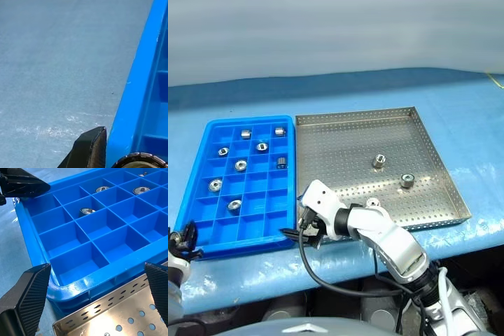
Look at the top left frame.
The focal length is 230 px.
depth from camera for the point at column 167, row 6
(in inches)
about 7.9in
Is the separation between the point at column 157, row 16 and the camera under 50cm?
yep
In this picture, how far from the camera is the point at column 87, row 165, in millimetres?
about 73mm
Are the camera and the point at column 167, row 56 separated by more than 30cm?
nope
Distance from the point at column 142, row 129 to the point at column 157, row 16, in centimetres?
about 10.4cm
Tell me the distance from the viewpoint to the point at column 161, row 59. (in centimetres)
about 18.5cm
